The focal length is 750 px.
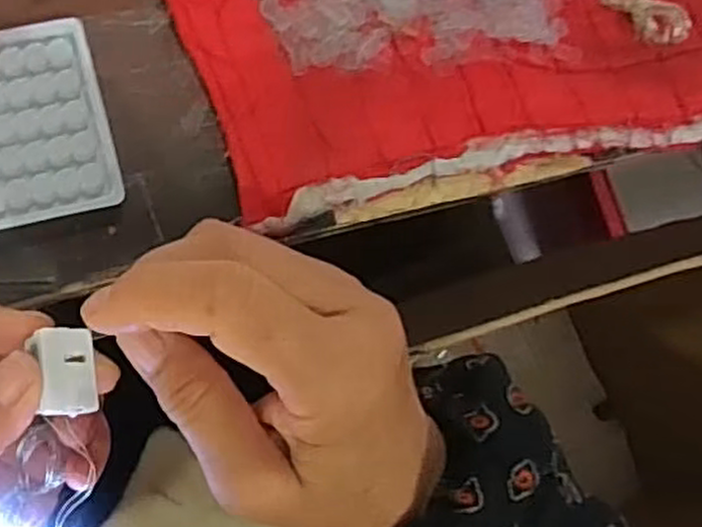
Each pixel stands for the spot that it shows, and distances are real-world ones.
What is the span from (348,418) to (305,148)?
0.642 ft

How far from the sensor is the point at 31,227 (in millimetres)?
326

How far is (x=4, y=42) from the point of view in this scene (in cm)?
33.1

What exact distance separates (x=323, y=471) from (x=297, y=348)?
41 millimetres

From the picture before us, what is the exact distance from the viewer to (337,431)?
0.211m

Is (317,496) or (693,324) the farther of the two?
(693,324)

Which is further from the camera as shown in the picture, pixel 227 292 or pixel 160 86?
pixel 160 86

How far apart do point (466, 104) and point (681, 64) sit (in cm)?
12.5

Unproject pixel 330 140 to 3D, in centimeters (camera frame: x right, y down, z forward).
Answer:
(-1.4, -6.1, 38.4)

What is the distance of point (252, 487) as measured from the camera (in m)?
0.218

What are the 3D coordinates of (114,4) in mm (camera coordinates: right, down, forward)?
(-117, -129, 359)

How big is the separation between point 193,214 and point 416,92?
0.435ft

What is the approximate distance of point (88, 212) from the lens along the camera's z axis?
1.107 ft

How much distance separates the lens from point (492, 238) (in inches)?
49.38

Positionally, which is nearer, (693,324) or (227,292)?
(227,292)

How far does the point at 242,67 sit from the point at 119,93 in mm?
63

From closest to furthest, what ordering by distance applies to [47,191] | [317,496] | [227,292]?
1. [227,292]
2. [317,496]
3. [47,191]

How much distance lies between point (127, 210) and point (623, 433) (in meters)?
0.931

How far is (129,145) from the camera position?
352 mm

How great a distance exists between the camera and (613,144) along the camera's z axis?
44.2 cm

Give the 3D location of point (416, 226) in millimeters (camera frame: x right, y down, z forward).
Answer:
(77, -52, 1110)

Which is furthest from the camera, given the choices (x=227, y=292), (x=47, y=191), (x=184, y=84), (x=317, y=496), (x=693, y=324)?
(x=693, y=324)

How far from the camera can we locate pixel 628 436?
1120mm
